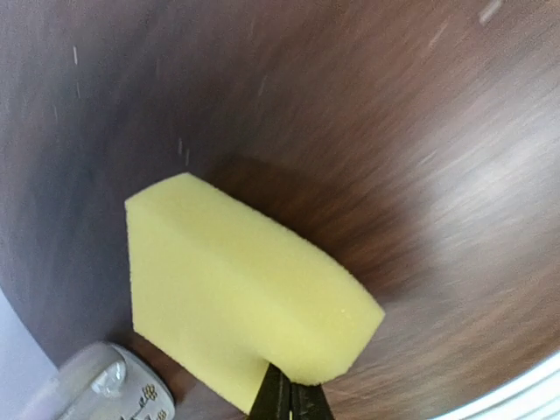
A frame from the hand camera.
I'd like the distance from the camera to point (347, 149). I need it in cm. Number only.
10.6
closer one? point (304, 305) / point (108, 68)
point (304, 305)
How far do you reckon point (72, 143) is from point (347, 149)? I need it in cm. Number only.
15.9
What's the range from the camera to point (72, 143)? I need it in cm. Number only.
14.3
What depth would a depth sensor at the camera report for point (235, 129)? I need it in cm. Number only.
11.4
